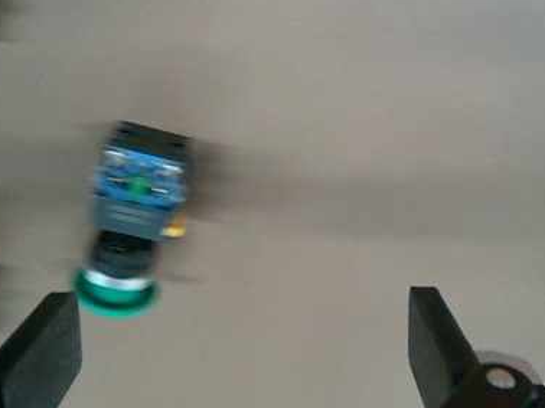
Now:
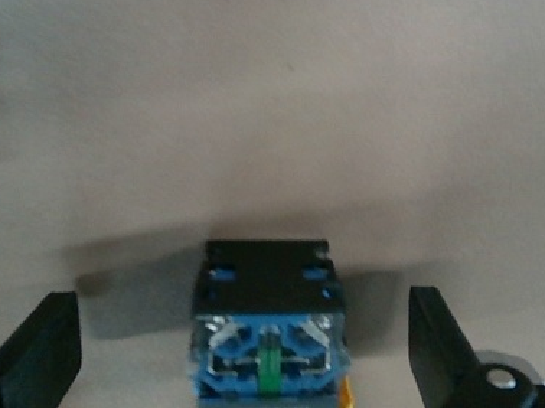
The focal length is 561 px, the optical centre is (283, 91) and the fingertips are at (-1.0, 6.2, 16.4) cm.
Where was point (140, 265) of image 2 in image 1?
[77, 125]
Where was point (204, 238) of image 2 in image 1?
[119, 118]
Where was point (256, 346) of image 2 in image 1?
[136, 173]
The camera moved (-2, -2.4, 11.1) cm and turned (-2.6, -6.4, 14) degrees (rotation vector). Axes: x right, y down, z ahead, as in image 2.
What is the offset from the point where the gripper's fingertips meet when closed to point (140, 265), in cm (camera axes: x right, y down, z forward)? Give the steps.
Match in image 1: (77, 125)
Lens distortion: small
With the camera's turn undone = (77, 125) rotated by (2.6, 6.4, -14) degrees = (156, 139)
Shift in y = 139 - 265 = -126 px
Pixels from centre = 139 - 91 = 48 px
Depth = (focal length * move down - pixels from centre * move ahead) / shift = (561 * (-2.4) - 48 * 11.1) / (-126) = (-1346.4 - 532.8) / (-126) = -1879.2 / (-126) = 14.9 cm
Right of the camera = (x - centre x) * depth / focal length = (140 - 283) * 14.9 / 561 = -3.8 cm
Down from the camera = (y - centre y) * depth / focal length = (265 - 91) * 14.9 / 561 = 4.6 cm
Offset = (right, down, depth) - fingertips = (-3.8, 4.6, 14.9) - (-1.0, 6.2, 16.4) = (-2.8, -1.6, -1.5) cm
If I closed now, would that point be between the fingertips? maybe
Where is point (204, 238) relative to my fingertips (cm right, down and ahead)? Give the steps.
Match in image 1: (119, 118)
Lens distortion: small
With the camera's turn undone = (119, 118) rotated by (2.6, 6.4, -14) degrees = (193, 123)
Shift in y = 123 - 238 = -115 px
Pixels from centre = 123 - 91 = 32 px
Depth = (focal length * move down - pixels from centre * move ahead) / shift = (561 * (-2.4) - 32 * 11.1) / (-115) = (-1346.4 - 355.2) / (-115) = -1701.6 / (-115) = 14.8 cm
Right of the camera = (x - centre x) * depth / focal length = (204 - 283) * 14.8 / 561 = -2.1 cm
Down from the camera = (y - centre y) * depth / focal length = (238 - 91) * 14.8 / 561 = 3.9 cm
Offset = (right, down, depth) - fingertips = (-2.1, 3.9, 14.8) - (-1.0, 6.2, 16.4) = (-1.1, -2.3, -1.6) cm
If I closed now, would that point be between the fingertips? no
